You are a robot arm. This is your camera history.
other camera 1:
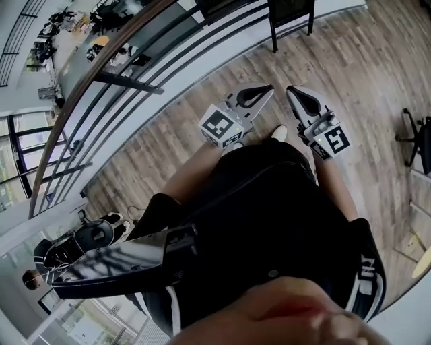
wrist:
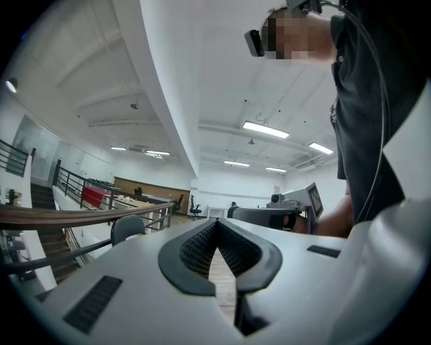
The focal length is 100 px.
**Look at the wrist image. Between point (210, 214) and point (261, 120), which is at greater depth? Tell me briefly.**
Farther: point (210, 214)

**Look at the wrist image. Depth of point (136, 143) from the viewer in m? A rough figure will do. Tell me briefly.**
The camera is 4.5 metres from point (136, 143).

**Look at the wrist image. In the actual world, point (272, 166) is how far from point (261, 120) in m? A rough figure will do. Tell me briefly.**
Roughly 3.0 metres in a straight line.

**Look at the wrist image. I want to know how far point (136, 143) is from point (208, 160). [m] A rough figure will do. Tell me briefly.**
It's about 4.0 metres.

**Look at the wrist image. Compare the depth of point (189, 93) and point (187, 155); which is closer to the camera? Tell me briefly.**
It's point (189, 93).

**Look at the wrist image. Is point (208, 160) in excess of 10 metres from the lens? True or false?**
False

